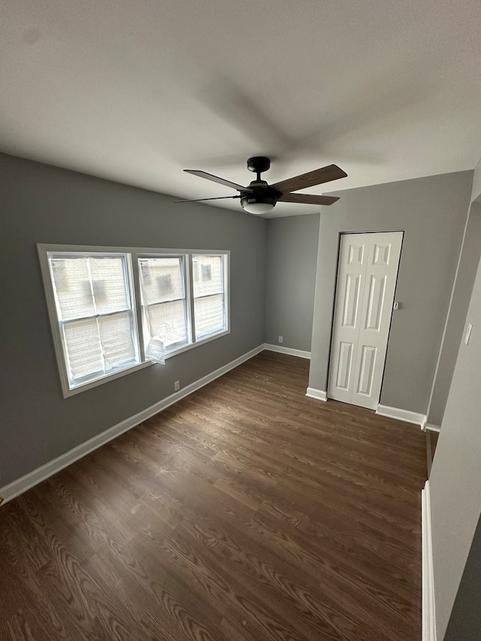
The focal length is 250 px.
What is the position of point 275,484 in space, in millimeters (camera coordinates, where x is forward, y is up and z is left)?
(2090, -1360, -290)

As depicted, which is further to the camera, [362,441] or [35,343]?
[362,441]

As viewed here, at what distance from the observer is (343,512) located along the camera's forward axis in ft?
6.07

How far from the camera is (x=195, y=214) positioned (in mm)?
3227

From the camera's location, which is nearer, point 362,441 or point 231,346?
point 362,441

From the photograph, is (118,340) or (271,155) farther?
(118,340)

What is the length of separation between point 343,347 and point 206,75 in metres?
2.89

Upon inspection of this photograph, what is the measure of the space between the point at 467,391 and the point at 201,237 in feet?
9.98

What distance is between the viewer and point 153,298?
2.90m

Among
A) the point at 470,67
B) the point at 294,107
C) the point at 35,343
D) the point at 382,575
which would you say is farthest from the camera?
the point at 35,343

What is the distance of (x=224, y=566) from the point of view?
4.98 feet

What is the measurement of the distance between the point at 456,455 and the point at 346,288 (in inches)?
79.6

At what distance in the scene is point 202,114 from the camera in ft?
4.32

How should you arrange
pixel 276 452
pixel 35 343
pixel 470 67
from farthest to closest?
pixel 276 452, pixel 35 343, pixel 470 67

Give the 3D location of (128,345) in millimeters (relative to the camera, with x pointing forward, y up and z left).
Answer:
(2730, -269, 1211)

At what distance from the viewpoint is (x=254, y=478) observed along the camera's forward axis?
2145 mm

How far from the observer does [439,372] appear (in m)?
2.54

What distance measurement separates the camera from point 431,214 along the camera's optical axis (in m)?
2.43

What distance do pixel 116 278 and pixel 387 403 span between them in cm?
332

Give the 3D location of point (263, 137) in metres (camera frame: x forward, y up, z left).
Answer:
(1.56, 1.13, -0.14)

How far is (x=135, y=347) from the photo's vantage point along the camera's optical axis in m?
2.78

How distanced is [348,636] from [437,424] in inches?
86.0

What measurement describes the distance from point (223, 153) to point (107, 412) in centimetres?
257
